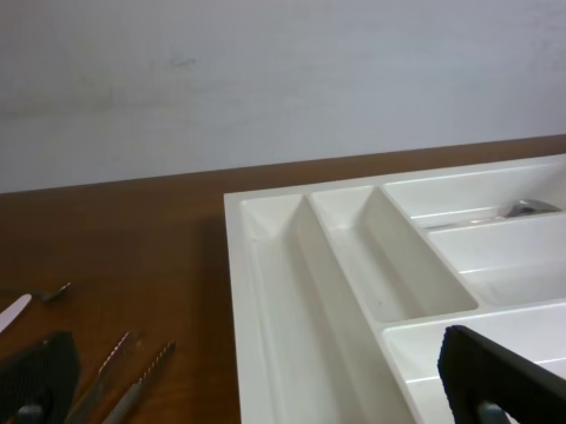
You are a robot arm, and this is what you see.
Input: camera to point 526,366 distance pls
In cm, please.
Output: 7.3 centimeters.
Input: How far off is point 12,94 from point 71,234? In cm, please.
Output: 23.4 centimeters.
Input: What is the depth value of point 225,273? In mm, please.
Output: 390 millimeters.
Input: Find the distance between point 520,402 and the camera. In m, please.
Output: 0.070 meters.
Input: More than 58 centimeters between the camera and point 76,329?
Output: No.
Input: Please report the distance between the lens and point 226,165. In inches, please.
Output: 24.3 inches.
